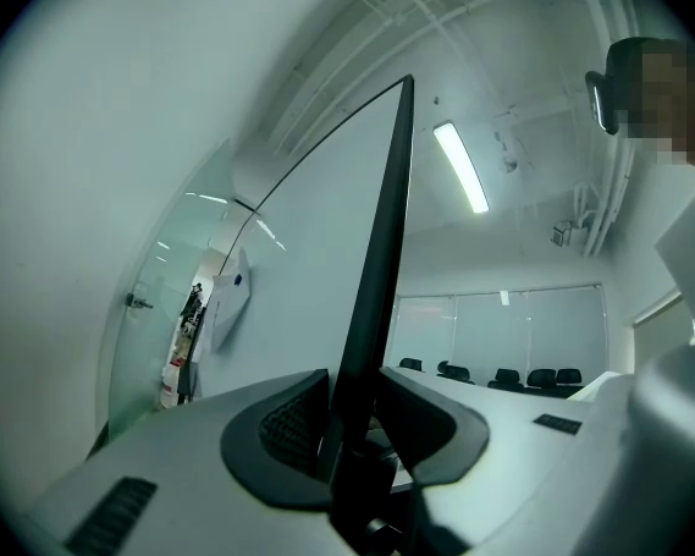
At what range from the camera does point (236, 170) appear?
181.7 cm

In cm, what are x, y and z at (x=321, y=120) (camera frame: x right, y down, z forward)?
(-26.8, -166.3, 159.5)

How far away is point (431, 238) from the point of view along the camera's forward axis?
335.8 cm

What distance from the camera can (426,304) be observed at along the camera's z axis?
308.2 cm

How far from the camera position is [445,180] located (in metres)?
2.175

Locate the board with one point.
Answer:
[386,216]

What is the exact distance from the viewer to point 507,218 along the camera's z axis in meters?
2.159

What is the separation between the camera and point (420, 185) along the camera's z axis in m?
2.379

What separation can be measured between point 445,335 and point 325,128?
328.3cm

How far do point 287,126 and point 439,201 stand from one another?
2.281 metres

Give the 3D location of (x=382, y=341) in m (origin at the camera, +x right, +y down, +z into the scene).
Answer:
(0.020, 0.036, 0.099)

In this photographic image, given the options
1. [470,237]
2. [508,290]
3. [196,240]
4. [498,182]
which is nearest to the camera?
[196,240]

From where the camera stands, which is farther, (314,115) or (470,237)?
(470,237)

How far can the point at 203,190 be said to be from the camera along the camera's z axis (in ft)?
3.743

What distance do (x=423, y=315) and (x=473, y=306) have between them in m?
0.850

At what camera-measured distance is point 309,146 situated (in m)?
1.966

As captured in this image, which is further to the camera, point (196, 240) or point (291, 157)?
point (291, 157)

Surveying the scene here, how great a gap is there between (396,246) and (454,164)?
6.089 ft
